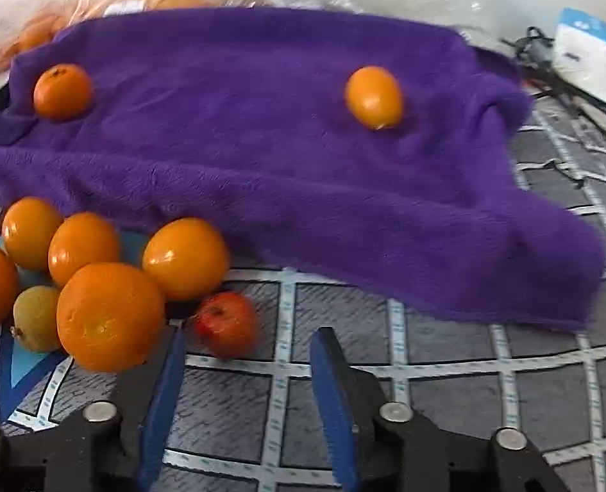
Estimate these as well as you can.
nearer the camera, the spot at pixel 500,93 or the spot at pixel 93,312 ... spot at pixel 93,312
farther target (the spot at pixel 104,129, the spot at pixel 269,52) ... spot at pixel 269,52
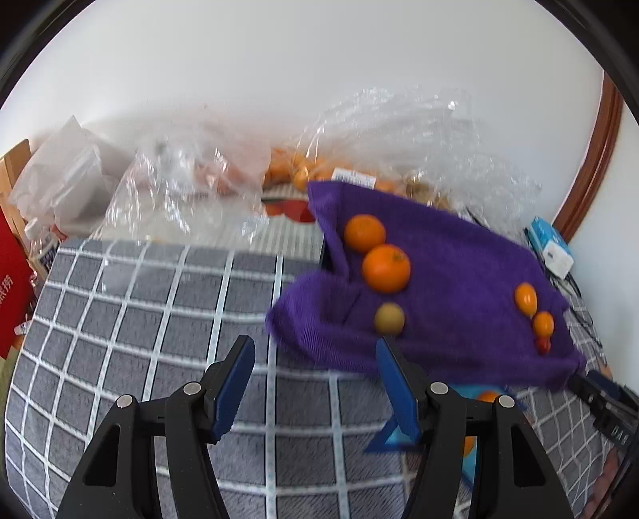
farther target (the spot at pixel 375,326, the spot at pixel 293,105) ... spot at pixel 293,105
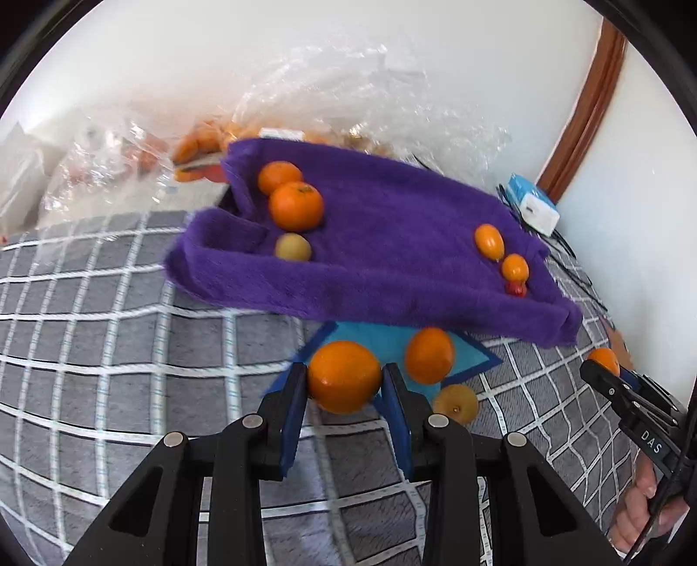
farther target (the spot at pixel 561,287, the spot at pixel 284,283) ... spot at pixel 561,287
